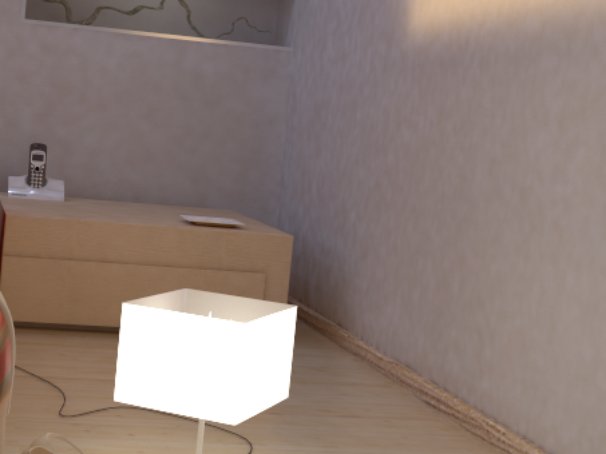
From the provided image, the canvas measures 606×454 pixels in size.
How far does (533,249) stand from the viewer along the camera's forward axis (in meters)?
2.58

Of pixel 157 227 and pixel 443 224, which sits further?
pixel 157 227

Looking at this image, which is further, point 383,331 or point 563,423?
point 383,331

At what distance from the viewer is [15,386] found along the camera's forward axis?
2.69m

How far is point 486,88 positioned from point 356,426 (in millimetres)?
851

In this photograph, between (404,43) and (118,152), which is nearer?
(404,43)

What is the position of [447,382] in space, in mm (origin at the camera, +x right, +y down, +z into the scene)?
(349, 379, 2945)

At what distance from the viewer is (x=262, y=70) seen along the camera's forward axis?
176 inches

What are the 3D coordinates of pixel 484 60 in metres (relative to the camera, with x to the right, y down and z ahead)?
(0.43, -0.40, 2.87)

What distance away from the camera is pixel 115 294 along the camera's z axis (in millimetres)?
3435

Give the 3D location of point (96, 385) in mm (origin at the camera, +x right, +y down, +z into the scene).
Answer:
(-489, 376, 2796)

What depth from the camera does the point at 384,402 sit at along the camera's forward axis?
9.71 ft

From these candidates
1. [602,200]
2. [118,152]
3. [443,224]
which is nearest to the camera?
[602,200]

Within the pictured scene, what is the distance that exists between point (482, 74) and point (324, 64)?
1.28m

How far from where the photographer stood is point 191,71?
4.38 metres

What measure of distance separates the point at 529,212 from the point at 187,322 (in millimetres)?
962

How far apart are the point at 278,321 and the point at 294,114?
2.41m

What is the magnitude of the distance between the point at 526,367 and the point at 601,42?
70 cm

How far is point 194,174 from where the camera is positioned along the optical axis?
443 cm

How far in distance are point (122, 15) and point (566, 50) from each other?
248 cm

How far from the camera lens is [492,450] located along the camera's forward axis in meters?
2.61

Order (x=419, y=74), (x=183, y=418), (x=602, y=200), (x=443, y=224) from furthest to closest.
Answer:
1. (x=419, y=74)
2. (x=443, y=224)
3. (x=183, y=418)
4. (x=602, y=200)

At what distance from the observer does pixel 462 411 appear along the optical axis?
9.20 ft
